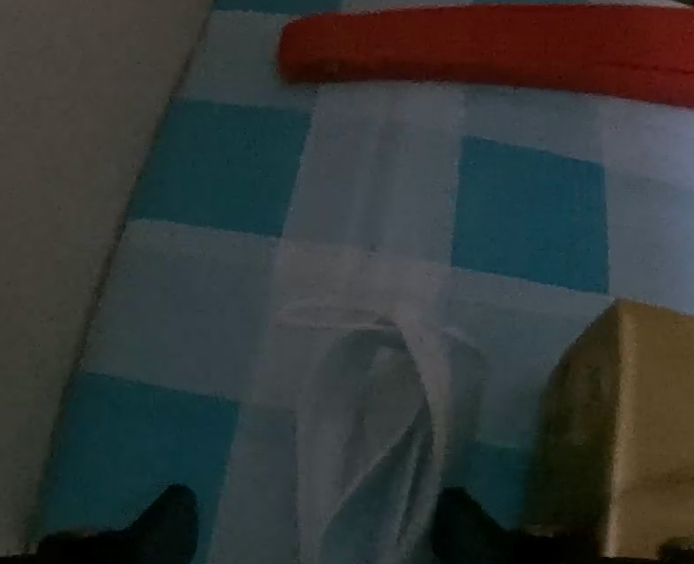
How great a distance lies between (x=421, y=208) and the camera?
21.9 cm

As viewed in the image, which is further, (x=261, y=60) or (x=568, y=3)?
(x=568, y=3)

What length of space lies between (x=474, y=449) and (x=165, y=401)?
9.0 cm

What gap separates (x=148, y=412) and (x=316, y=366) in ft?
0.168

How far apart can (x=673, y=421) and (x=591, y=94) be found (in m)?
0.165

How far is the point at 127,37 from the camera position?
194 millimetres

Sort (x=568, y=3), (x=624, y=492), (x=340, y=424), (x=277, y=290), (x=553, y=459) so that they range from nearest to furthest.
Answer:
1. (x=624, y=492)
2. (x=553, y=459)
3. (x=340, y=424)
4. (x=277, y=290)
5. (x=568, y=3)

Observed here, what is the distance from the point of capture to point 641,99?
249 millimetres

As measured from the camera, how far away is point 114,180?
8.06 inches

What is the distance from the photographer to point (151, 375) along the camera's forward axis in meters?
0.190

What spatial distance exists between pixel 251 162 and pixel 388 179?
0.048 meters

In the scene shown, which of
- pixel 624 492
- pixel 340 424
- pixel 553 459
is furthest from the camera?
pixel 340 424

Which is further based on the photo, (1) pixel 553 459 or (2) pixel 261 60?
(2) pixel 261 60

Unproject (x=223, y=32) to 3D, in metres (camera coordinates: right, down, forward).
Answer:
(-0.050, -0.104, 0.259)

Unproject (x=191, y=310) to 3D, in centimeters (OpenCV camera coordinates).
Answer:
(-4.8, 0.8, 20.0)

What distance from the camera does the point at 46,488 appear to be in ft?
0.567

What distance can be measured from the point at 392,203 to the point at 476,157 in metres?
0.038

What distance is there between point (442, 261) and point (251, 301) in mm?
61

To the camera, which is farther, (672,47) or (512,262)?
(672,47)

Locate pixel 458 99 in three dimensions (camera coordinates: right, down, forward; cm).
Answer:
(4.2, -7.0, 24.3)

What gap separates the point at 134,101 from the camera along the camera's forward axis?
0.210 meters

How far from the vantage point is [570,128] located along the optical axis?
0.239 meters

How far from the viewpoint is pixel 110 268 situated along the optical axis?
20.7 centimetres
